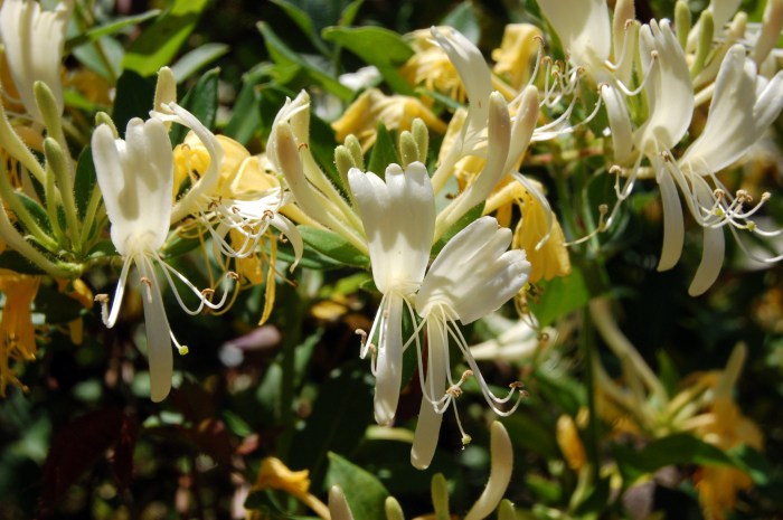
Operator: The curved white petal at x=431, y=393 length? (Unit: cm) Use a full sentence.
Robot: The estimated length of the curved white petal at x=431, y=393 is 2.0 cm.
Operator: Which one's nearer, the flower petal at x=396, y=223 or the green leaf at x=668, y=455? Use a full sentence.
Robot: Measured from the camera, the closer of the flower petal at x=396, y=223 and the green leaf at x=668, y=455 is the flower petal.
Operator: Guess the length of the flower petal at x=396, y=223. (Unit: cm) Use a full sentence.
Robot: The real-world length of the flower petal at x=396, y=223 comes to approximately 1.7 cm.
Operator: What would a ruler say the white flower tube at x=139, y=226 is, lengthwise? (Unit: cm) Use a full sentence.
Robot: Tip to tip, the white flower tube at x=139, y=226 measures about 3.7 cm.
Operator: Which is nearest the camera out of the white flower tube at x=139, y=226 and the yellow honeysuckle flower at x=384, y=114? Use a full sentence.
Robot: Depth-wise, of the white flower tube at x=139, y=226 and the yellow honeysuckle flower at x=384, y=114, the nearer is the white flower tube.
